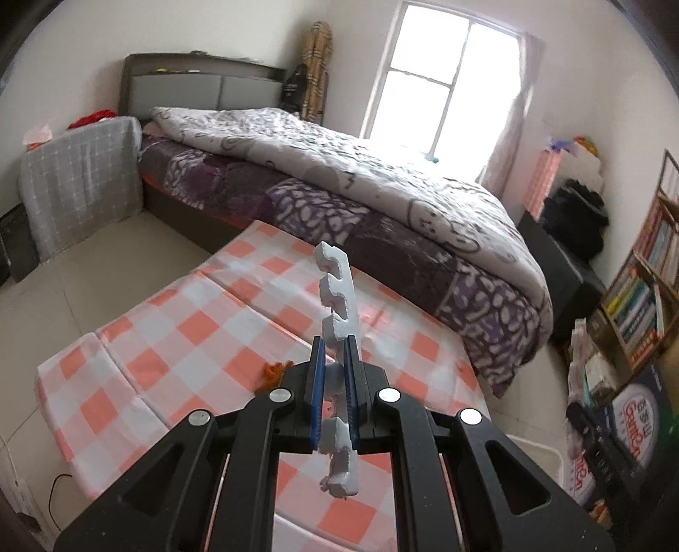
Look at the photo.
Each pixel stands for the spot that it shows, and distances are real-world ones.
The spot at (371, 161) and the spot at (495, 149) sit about 146.9 centimeters from each other.
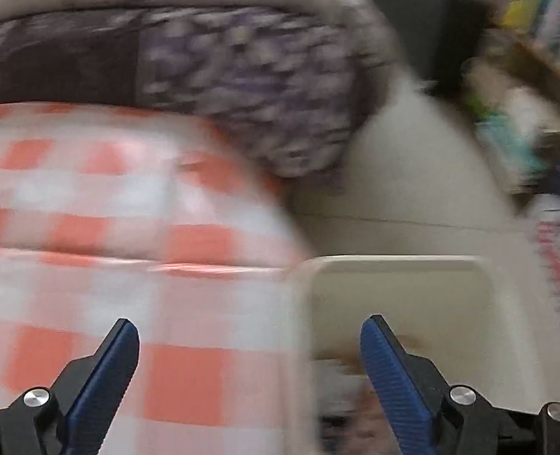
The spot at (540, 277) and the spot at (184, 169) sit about 76.7 centimeters from each other.
